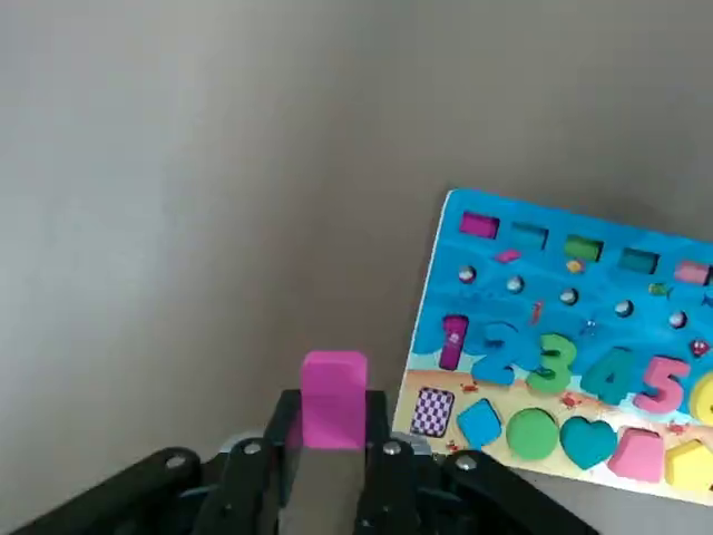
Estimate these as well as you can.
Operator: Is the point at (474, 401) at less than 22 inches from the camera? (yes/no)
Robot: yes
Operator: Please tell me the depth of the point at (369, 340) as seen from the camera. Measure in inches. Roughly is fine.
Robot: The point at (369, 340) sits about 11 inches away.
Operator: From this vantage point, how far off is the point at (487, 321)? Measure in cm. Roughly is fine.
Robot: Roughly 29 centimetres.
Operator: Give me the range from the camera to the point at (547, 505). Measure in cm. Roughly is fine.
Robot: I'd say 9 centimetres.
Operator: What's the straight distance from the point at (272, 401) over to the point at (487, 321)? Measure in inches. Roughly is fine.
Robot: They're about 6 inches apart.
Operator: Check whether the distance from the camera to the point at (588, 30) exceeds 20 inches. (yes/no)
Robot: no
